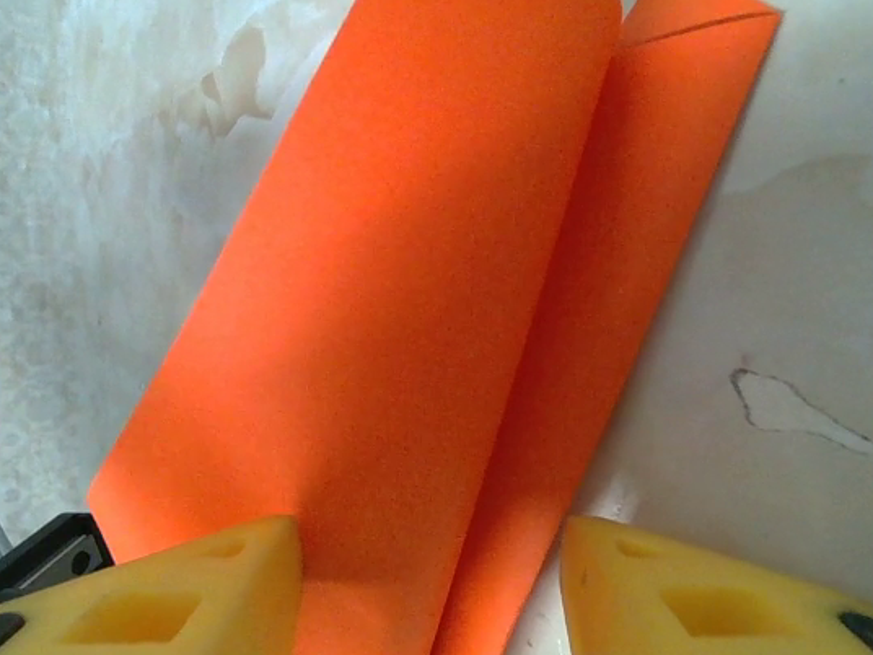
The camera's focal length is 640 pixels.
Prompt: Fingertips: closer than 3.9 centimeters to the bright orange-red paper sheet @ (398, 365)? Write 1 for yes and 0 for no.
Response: 1

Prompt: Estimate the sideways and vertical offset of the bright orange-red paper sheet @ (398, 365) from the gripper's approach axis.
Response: 0.5 centimeters left / 2.5 centimeters up

